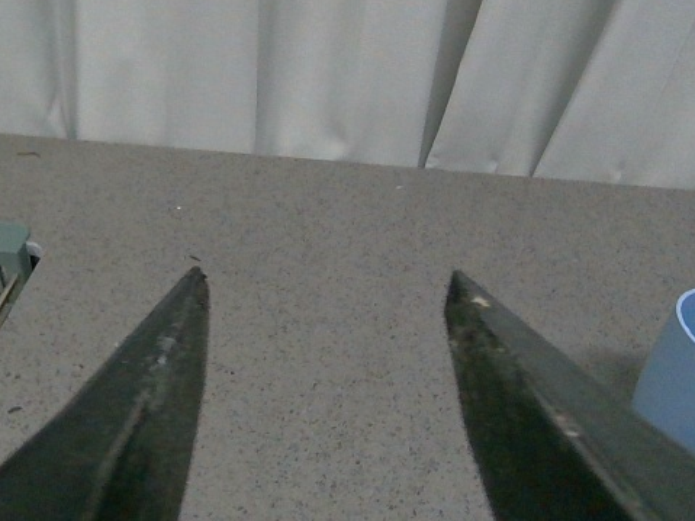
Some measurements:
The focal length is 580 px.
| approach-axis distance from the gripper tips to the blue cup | 0.147 metres. |
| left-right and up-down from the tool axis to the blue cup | 0.229 metres right, then 0.197 metres down. |
